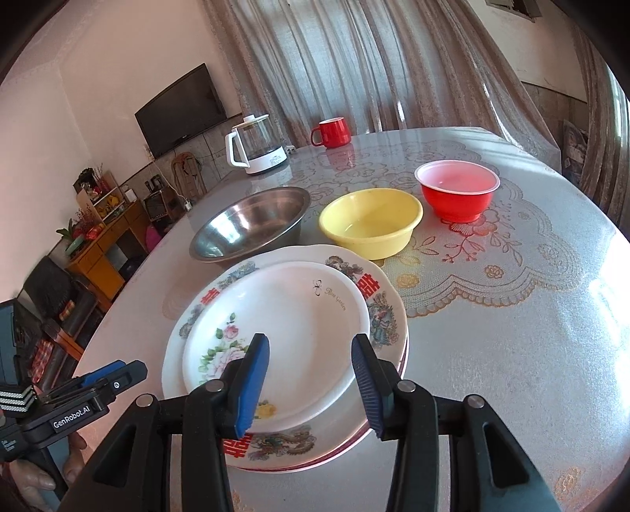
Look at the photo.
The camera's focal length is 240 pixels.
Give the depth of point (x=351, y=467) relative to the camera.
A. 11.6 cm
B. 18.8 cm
A.
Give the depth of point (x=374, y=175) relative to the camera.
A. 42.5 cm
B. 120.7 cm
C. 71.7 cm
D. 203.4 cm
A.
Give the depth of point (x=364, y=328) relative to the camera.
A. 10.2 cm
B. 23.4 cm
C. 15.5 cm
C.
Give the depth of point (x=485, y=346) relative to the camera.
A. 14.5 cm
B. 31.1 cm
A.
